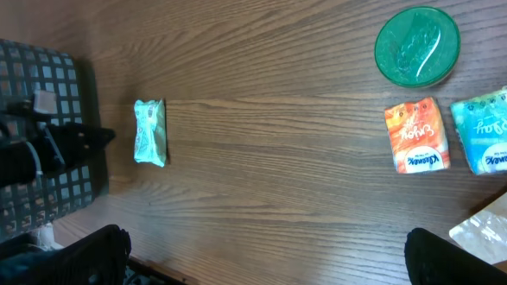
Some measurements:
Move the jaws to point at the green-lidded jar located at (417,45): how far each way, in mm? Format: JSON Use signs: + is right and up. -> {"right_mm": 121, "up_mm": 46}
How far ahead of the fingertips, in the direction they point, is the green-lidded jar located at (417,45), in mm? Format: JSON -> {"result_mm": 173}
